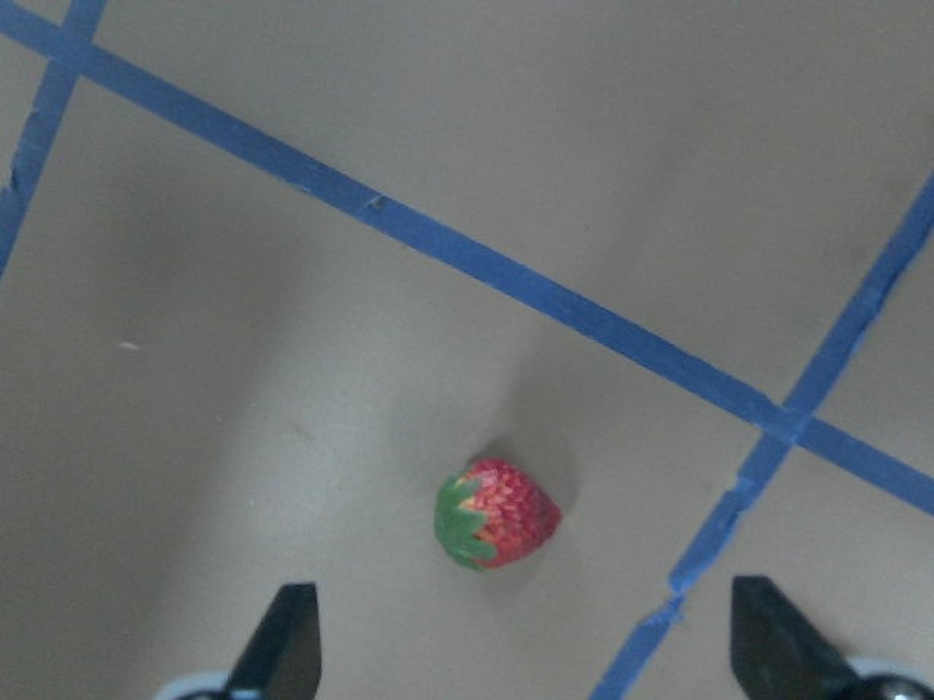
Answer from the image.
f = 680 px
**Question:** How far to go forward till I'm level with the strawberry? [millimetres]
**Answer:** 24 mm in the pointing direction.

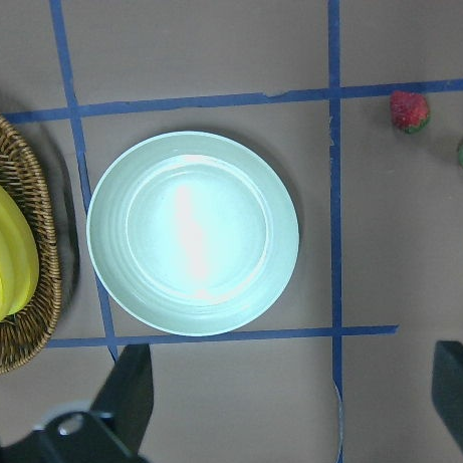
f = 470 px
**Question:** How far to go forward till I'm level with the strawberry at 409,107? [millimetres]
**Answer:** 266 mm in the pointing direction.

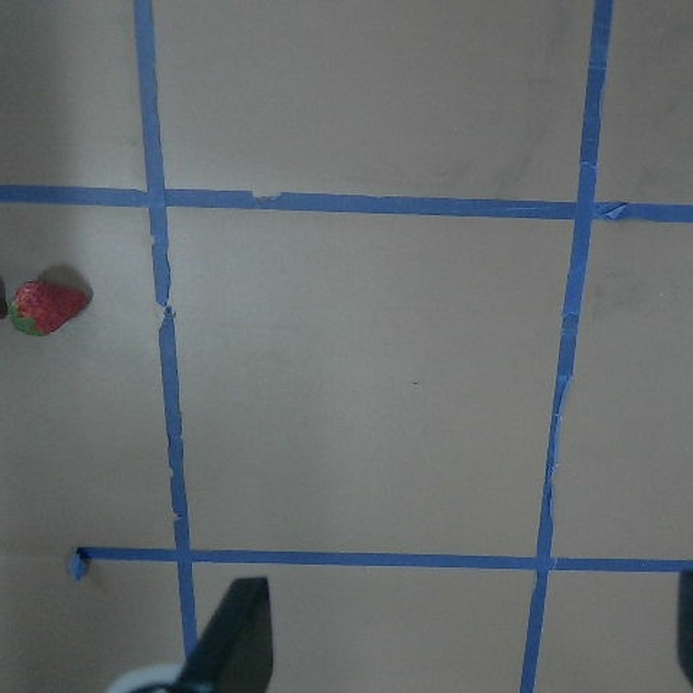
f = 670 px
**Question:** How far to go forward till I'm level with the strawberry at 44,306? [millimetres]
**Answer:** 215 mm in the pointing direction.

